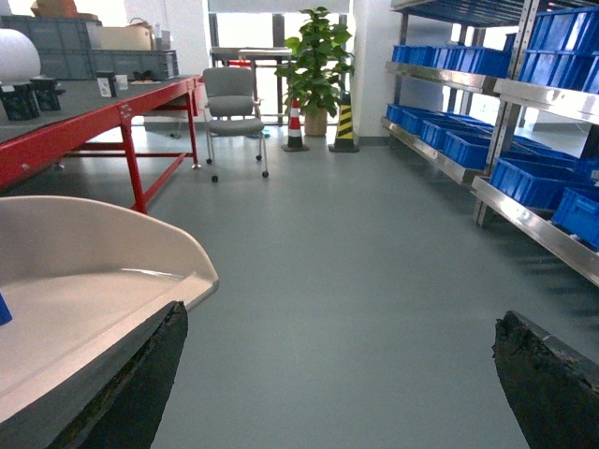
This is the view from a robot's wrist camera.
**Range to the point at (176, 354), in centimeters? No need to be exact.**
9 cm

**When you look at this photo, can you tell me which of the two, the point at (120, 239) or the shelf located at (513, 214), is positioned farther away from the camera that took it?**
the shelf located at (513, 214)

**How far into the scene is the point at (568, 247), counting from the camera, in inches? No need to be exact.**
63 in

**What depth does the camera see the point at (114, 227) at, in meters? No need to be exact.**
0.27 m

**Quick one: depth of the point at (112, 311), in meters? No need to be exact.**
0.24 m

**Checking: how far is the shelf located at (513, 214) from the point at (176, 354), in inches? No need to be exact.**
87 in

